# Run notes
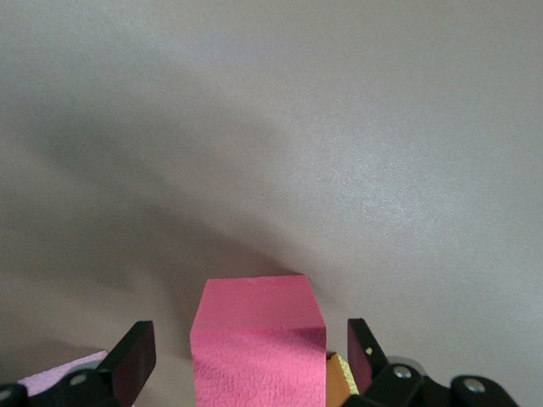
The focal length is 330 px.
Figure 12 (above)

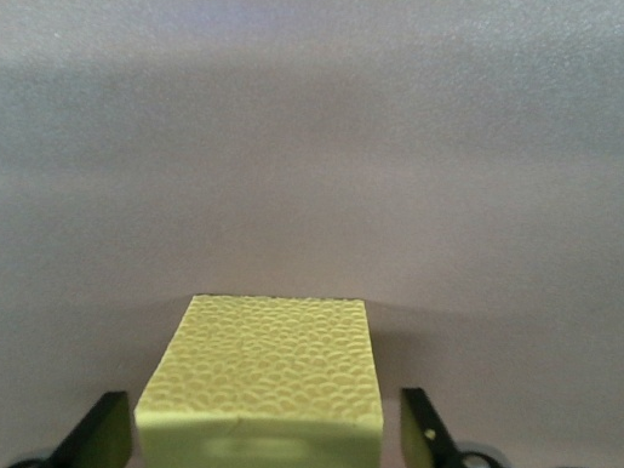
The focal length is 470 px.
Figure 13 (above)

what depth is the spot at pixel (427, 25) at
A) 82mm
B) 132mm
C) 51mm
B
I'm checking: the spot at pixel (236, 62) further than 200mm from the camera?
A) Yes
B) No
B
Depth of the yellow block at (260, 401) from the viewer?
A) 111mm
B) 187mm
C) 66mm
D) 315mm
A
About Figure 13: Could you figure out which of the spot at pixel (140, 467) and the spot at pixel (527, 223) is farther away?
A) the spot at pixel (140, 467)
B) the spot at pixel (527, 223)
A
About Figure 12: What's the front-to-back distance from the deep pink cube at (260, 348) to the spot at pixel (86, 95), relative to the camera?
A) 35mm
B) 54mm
A
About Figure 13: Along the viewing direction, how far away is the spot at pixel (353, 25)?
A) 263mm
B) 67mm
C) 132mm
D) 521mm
C
